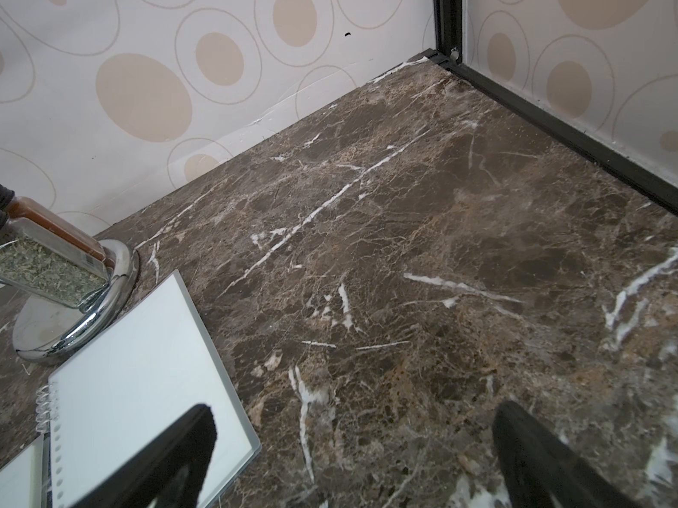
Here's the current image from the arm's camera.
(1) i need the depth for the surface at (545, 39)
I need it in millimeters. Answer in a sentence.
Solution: The estimated depth of the surface at (545, 39) from the camera is 304 mm.
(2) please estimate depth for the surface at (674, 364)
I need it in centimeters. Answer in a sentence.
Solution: The z-distance from the camera to the surface at (674, 364) is 14.7 cm.
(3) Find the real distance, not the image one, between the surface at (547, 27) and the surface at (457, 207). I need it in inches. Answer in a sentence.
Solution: A string stretched from the surface at (547, 27) to the surface at (457, 207) would measure 9.0 in.
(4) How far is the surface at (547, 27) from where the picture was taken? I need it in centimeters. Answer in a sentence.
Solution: The distance from the camera to the surface at (547, 27) is 29.7 cm.
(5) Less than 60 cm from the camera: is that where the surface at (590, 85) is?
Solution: Yes
